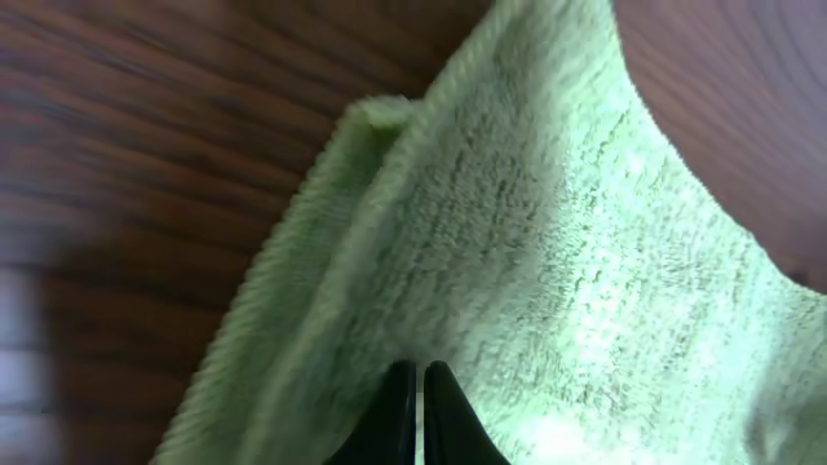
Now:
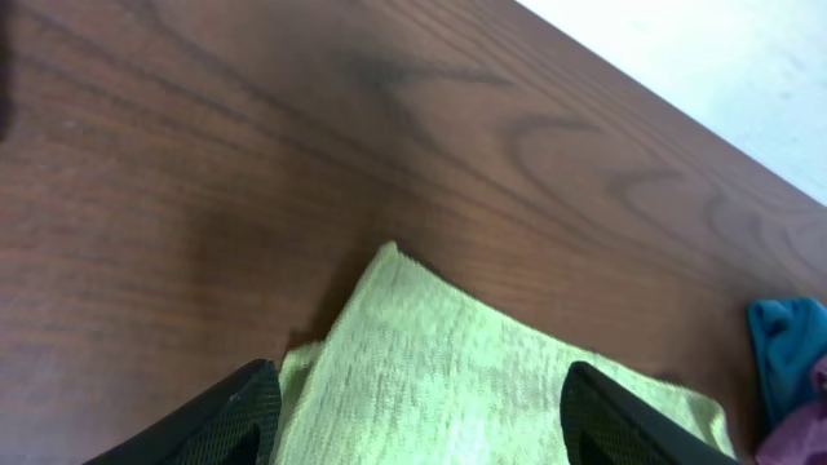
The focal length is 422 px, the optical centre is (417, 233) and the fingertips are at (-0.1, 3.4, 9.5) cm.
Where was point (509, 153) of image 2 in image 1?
out of view
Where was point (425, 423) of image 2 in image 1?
[549, 278]
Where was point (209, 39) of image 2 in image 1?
out of view
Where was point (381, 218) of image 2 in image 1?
out of view
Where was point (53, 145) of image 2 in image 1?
out of view
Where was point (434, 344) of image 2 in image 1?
[579, 160]
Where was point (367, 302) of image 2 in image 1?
[508, 44]
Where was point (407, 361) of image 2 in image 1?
[544, 172]
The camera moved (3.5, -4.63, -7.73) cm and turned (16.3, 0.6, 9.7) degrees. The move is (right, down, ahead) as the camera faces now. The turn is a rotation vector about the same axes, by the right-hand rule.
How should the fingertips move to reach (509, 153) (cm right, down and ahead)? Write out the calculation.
In image 1: out of view, so can't triangulate
Depth by eye: about 24.9 cm
Right of the camera = (x - centre x) * depth / focal length = (509 - 417) * 24.9 / 422 = 5.4 cm
Down from the camera = (y - centre y) * depth / focal length = (153 - 233) * 24.9 / 422 = -4.7 cm
Offset = (right, down, depth) - fingertips = (5.4, -4.7, 24.9) - (-0.1, 3.4, 9.5) = (5.5, -8.1, 15.4) cm
Would closing now pinch that exact spot? no
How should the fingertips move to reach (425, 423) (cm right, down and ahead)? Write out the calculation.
In image 1: (549, 278)
Lens distortion: small
Corrected for the turn = (549, 278) rotated by (-16.3, -0.6, -9.7) degrees = (569, 381)
Disparity in x = 569 - 425 = 144 px
Pixels from centre = 569 - 417 = 152 px
Depth = (focal length * move right - pixels from centre * move ahead) / disparity = (422 * 3.5 - 152 * (-7.73)) / 144 = (1477 - (-1174.96)) / 144 = 2651.96 / 144 = 18.4 cm
Right of the camera = (x - centre x) * depth / focal length = (425 - 417) * 18.4 / 422 = 0.3 cm
Down from the camera = (y - centre y) * depth / focal length = (423 - 233) * 18.4 / 422 = 8.3 cm
Offset = (right, down, depth) - fingertips = (0.3, 8.3, 18.4) - (-0.1, 3.4, 9.5) = (0.4, 4.9, 8.9) cm
Would closing now pinch that exact spot? no
